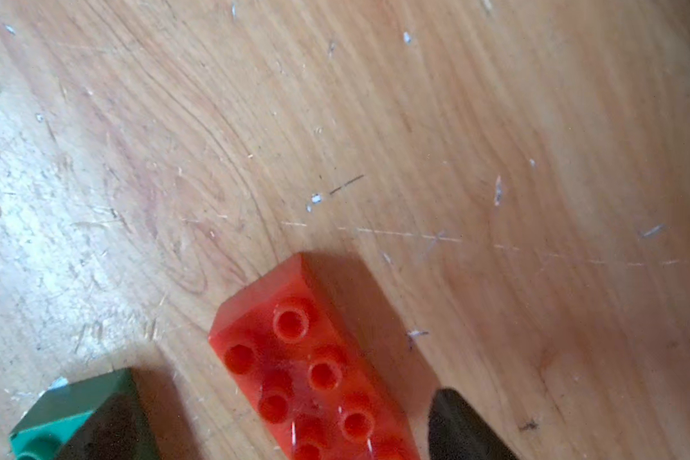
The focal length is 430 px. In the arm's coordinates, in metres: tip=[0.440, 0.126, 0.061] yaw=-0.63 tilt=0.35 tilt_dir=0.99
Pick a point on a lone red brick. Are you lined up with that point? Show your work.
Lone red brick: at (316, 387)
Where the gripper would land: (288, 355)
Offset right in the picture ≈ 0.008 m
Offset up in the picture ≈ -0.007 m
Picture right, in the arm's axes = (cos(yaw), sin(yaw)) = (cos(-0.63), sin(-0.63)) = (0.808, -0.589)
Picture up, in the arm's axes = (-sin(yaw), cos(yaw)) = (0.589, 0.808)
Move = offset right · picture right + offset up · picture up = 0.008 · (0.808, -0.589) + (-0.007) · (0.589, 0.808) = (0.002, -0.010) m
Target = tip + move = (0.440, 0.126) + (0.002, -0.010) = (0.442, 0.116) m
Distance to move = √(0.002² + (-0.010)²) = 0.010 m
Lined up (within 0.02 m)? 0.010 < 0.02, so yes
